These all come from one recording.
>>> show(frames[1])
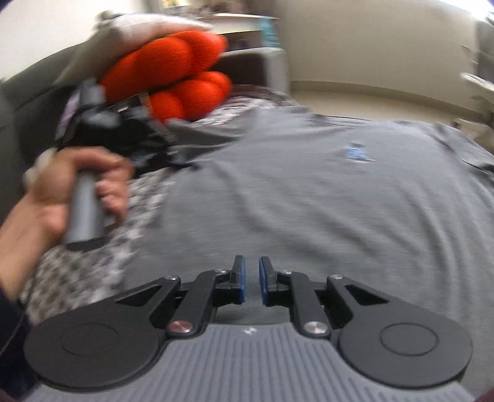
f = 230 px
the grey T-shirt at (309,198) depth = 27.1 centimeters
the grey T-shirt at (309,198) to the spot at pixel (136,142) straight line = 22.2 centimeters
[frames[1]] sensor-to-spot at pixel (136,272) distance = 23.5 centimeters
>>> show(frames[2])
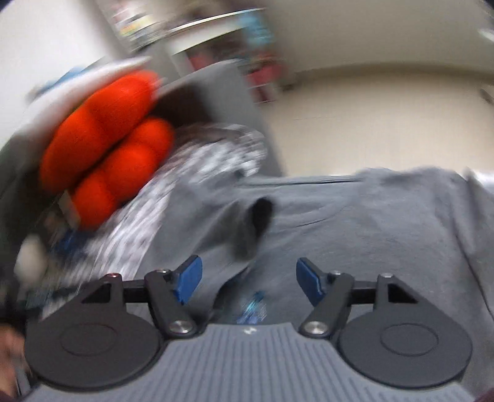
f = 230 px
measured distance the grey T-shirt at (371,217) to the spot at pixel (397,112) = 117.4 centimeters
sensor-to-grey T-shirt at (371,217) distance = 19.6 centimeters
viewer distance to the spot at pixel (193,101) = 49.1 centimeters
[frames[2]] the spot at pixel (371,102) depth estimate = 113.8 centimeters
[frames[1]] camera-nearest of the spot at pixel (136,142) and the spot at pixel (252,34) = The spot at pixel (136,142)
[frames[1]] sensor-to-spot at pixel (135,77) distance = 41.3 centimeters
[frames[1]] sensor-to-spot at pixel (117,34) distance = 33.7 centimeters
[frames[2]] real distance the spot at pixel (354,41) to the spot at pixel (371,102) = 67.3 centimeters
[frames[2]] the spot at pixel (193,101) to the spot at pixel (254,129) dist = 19.9 centimeters
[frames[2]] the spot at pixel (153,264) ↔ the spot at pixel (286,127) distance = 120.3 centimeters
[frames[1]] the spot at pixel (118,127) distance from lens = 21.5 centimeters
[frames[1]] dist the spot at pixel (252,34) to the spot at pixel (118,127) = 183.1 centimeters
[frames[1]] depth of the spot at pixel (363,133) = 37.7 centimeters
